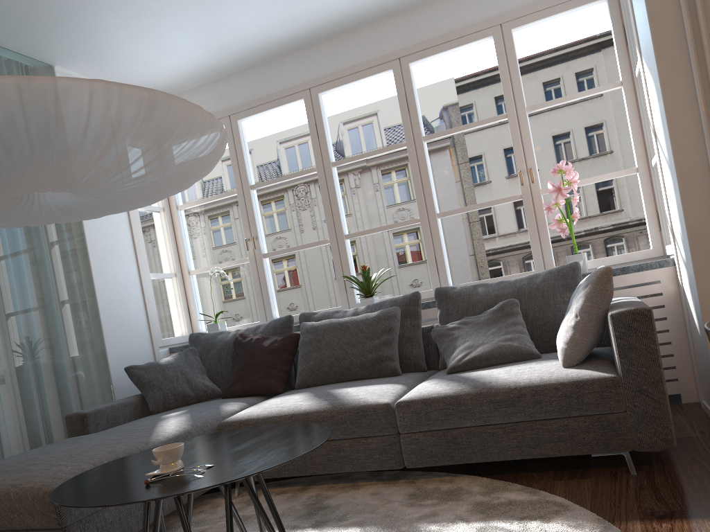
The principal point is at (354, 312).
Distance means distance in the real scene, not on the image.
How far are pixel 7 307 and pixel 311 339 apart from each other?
1.72 metres

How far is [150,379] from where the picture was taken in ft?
12.4

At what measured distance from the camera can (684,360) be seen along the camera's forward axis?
3391 millimetres

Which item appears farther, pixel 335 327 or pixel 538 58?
pixel 538 58

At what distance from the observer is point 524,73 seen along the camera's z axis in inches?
2157

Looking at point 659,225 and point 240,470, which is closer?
point 240,470

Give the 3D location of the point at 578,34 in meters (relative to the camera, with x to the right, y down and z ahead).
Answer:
(8.86, -11.02, 24.29)

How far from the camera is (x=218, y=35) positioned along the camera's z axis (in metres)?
4.05

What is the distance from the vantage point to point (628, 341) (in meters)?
2.38

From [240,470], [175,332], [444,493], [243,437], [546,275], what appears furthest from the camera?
[175,332]

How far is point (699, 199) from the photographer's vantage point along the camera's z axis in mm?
2760

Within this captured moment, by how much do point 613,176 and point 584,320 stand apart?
5.07 ft

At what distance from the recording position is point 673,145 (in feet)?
9.13

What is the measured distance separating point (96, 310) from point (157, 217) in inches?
1485

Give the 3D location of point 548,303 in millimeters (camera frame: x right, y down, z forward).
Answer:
(1032, -44, 3266)

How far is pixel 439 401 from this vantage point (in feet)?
8.76

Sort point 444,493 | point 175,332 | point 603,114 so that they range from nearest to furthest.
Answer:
point 444,493
point 175,332
point 603,114

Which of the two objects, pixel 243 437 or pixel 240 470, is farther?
pixel 243 437

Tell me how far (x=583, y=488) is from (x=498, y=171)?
57.9 metres

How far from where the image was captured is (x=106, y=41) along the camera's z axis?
12.7 ft

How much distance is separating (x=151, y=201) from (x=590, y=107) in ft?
186

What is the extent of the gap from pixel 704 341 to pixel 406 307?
1.55m

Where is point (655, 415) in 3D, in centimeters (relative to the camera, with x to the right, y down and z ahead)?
(116, 40, 236)
